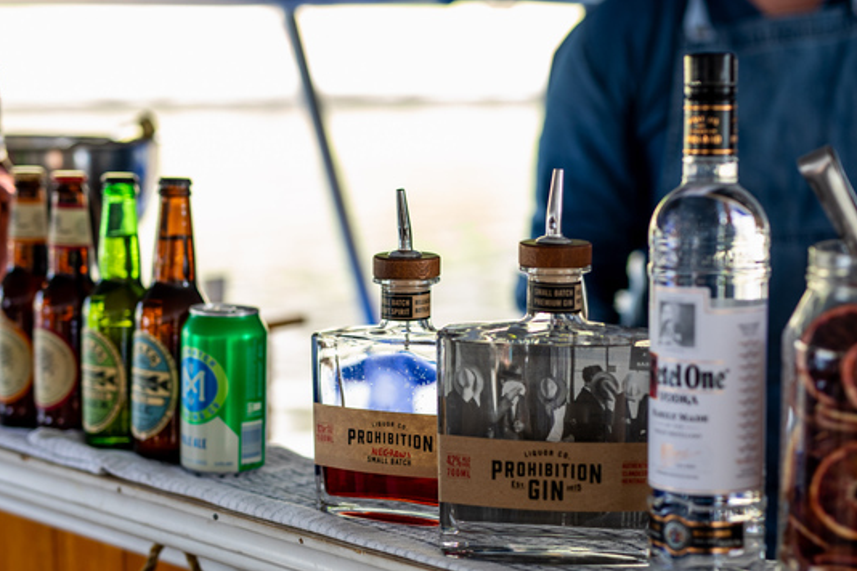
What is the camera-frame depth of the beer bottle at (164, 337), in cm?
111.5
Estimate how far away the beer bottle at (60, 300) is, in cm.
121.2
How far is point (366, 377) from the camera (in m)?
0.957
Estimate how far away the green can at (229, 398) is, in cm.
107.4
